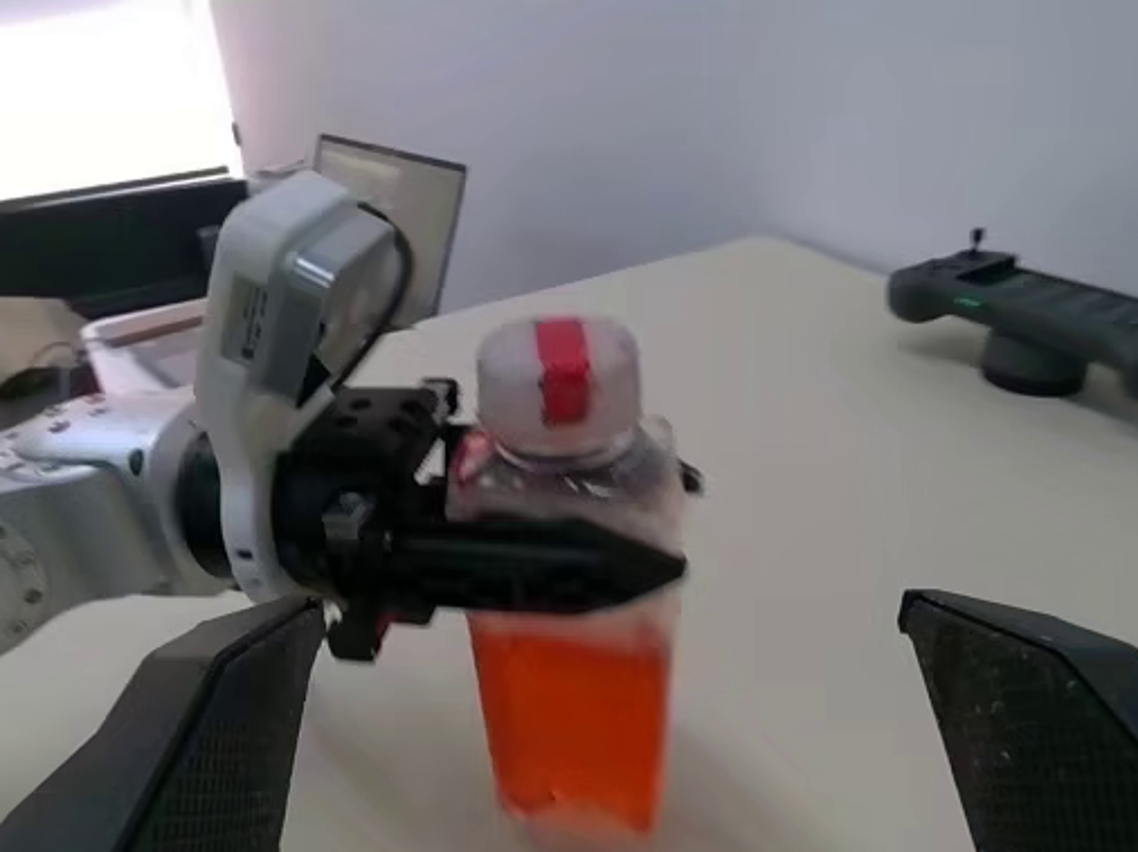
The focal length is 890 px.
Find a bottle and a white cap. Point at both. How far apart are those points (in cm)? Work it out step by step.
Bottle: pixel (565, 443), depth ≈ 21.3 cm
White cap: pixel (561, 387), depth ≈ 20.4 cm
Offset across the image ≈ 1.2 cm
Depth offset = 21.3 − 20.4 = 0.9 cm
Straight-line distance = √(offset across the image² + depth offset²) = √(1.2² + 0.9²) = 1.5 cm
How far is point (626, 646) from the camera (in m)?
0.241
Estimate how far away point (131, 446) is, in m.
0.252
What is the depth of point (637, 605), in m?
0.228
